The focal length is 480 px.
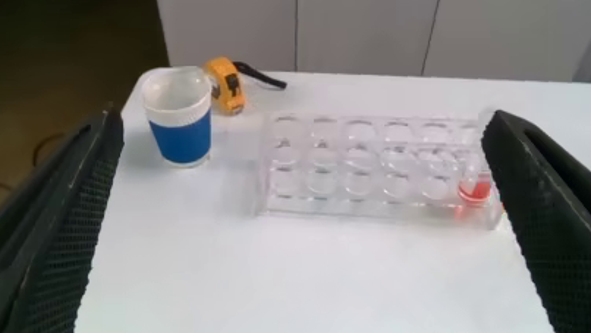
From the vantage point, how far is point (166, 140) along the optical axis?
0.49 metres

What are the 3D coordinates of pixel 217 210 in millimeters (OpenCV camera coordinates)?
(-81, 45, 490)

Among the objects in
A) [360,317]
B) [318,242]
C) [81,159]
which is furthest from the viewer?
[318,242]

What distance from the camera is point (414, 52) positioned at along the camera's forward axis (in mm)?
1423

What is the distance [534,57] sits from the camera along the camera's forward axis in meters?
1.19

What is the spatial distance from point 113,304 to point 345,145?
25.8cm

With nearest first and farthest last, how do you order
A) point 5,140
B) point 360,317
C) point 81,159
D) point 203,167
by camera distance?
point 81,159 → point 360,317 → point 203,167 → point 5,140

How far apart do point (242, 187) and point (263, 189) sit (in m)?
0.04

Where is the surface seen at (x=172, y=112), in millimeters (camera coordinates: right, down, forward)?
(-123, -54, 461)

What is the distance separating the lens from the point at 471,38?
4.235 feet

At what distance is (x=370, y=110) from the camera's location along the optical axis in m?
0.60

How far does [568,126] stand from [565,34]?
65.7cm

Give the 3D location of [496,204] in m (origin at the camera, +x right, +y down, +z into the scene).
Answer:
(0.190, 0.036, 0.470)

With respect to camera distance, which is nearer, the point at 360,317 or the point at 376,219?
the point at 360,317

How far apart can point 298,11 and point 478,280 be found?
1077 mm

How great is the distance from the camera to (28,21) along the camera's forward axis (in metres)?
2.19

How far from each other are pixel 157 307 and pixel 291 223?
5.85 inches

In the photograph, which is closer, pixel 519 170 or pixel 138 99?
pixel 519 170

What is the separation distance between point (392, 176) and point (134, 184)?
0.901 ft

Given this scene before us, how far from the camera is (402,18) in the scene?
4.413ft

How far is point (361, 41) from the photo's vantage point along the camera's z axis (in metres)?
1.41

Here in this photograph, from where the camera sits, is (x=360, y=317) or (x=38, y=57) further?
(x=38, y=57)

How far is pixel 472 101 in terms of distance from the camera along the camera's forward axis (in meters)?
0.61
